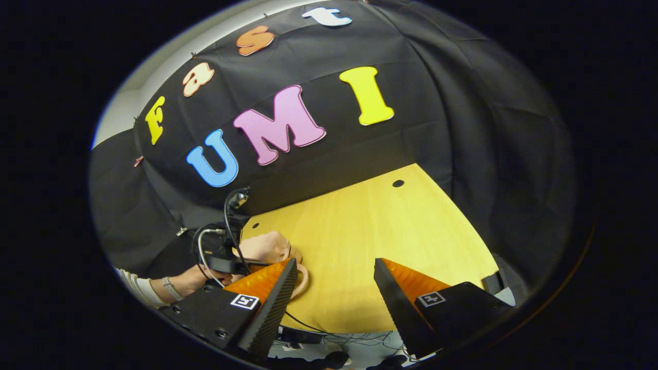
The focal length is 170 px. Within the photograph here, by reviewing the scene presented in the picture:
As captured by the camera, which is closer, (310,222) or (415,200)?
(415,200)

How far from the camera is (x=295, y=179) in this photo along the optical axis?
0.807 meters

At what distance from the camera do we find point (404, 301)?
69mm

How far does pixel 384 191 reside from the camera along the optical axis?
662 millimetres

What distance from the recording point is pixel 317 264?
472 millimetres

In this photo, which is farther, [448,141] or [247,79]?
[448,141]

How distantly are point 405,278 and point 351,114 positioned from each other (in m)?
0.664

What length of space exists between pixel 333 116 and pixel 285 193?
0.523 metres

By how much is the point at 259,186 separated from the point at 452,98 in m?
1.093

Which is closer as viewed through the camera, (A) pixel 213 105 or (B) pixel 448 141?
(A) pixel 213 105

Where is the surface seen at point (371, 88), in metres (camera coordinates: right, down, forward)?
(0.166, -0.467, 0.534)

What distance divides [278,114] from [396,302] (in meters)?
0.734

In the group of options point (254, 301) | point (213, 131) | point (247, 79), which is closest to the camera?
point (254, 301)

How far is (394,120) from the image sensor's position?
2.009 ft

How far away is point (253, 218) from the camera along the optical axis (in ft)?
3.368

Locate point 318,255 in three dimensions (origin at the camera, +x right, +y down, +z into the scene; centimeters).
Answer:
(-3.9, 25.3, 50.9)

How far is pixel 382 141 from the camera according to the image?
674 millimetres

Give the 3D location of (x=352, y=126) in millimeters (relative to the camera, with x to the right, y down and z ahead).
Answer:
(93, -301, 636)

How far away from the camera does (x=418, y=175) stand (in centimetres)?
63.7

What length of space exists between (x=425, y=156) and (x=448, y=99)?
0.358 m

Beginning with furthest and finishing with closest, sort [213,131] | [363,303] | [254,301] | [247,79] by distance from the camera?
[213,131], [247,79], [363,303], [254,301]

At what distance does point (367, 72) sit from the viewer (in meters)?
0.492

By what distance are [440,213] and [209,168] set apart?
1.078 meters
